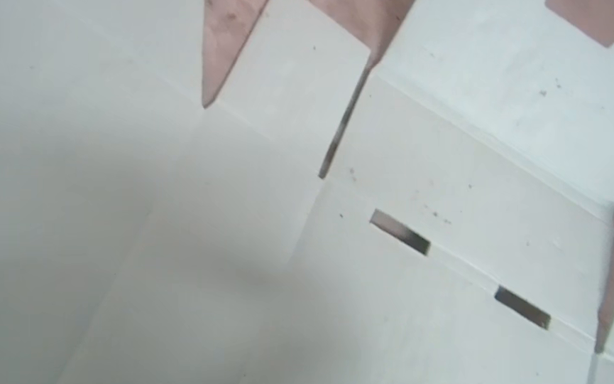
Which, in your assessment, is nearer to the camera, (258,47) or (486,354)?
(258,47)

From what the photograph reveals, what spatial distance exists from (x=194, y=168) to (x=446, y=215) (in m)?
0.09

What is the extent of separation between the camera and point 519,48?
0.619ft

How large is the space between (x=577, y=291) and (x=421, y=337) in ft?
0.25

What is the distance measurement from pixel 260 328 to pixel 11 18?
0.10 meters

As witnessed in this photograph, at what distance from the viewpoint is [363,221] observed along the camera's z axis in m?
0.15

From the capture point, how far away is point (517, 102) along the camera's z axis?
189 millimetres

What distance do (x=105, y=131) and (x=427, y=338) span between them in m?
0.11

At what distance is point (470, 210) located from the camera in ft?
0.57

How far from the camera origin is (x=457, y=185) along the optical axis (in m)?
0.17

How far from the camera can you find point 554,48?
192mm

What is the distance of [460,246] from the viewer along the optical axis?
0.17m

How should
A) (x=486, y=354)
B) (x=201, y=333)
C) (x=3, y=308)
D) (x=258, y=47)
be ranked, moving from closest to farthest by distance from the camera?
(x=3, y=308)
(x=201, y=333)
(x=258, y=47)
(x=486, y=354)

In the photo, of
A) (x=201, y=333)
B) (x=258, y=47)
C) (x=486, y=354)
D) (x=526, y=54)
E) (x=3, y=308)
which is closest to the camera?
(x=3, y=308)

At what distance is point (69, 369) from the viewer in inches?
3.96

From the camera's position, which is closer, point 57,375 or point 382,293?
point 57,375

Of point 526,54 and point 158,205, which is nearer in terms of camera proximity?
point 158,205

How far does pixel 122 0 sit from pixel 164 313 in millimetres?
78

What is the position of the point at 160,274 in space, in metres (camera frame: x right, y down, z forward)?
(-0.037, 0.020, 0.115)

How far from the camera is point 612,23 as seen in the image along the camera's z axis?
0.24m

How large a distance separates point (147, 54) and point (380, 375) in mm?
107

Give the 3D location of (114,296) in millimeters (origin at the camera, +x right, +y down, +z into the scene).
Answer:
(-47, 24, 109)

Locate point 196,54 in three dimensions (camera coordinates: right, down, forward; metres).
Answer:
(-0.031, -0.035, 0.132)
